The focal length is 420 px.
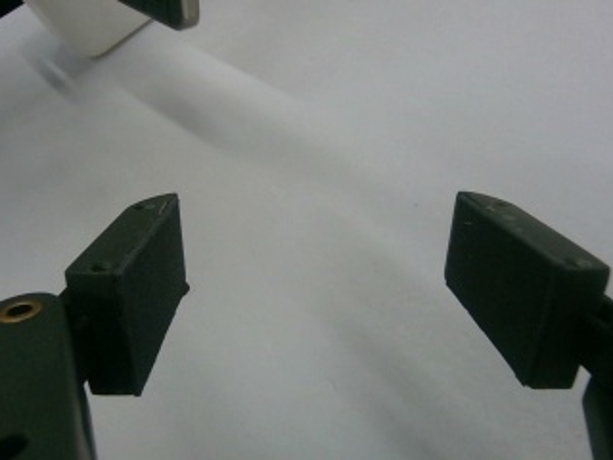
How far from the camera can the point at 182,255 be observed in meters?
0.104

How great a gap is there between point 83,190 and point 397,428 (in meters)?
0.229

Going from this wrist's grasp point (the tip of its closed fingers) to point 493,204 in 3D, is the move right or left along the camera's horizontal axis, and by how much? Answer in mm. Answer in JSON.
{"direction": "right", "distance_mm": 39}

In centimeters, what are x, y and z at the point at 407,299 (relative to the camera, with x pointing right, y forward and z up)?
(4.0, 16.8, -2.8)

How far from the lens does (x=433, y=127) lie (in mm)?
216

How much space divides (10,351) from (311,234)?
14.6cm

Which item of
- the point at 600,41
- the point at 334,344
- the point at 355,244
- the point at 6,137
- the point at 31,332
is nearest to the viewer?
the point at 31,332

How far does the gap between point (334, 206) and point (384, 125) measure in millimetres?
57

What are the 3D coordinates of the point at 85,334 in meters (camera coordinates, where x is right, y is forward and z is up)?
(-0.039, 0.071, -0.018)

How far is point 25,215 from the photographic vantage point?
26.0 centimetres

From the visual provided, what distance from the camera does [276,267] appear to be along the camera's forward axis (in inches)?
7.57

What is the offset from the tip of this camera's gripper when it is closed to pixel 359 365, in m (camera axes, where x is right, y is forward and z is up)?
(0.017, 0.046, -0.043)

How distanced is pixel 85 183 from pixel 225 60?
0.131m

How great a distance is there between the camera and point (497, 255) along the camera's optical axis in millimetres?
87

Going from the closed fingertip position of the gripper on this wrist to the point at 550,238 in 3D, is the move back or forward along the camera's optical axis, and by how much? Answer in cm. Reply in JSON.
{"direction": "back", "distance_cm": 3.3}

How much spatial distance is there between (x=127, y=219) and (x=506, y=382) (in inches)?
5.16

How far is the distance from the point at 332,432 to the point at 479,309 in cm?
8.2

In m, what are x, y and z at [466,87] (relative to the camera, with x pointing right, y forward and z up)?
(0.085, 0.226, 0.076)

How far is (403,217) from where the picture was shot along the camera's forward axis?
19.0 cm

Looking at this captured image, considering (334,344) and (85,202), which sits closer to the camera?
(334,344)

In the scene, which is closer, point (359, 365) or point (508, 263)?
point (508, 263)

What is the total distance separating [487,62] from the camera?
0.232 meters

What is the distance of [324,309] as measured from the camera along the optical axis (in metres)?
0.175

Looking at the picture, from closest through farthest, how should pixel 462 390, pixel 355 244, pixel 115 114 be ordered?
pixel 462 390 → pixel 355 244 → pixel 115 114

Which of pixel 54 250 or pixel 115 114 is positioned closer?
pixel 54 250

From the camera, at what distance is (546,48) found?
0.741ft

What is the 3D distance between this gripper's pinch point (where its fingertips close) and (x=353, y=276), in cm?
7.0
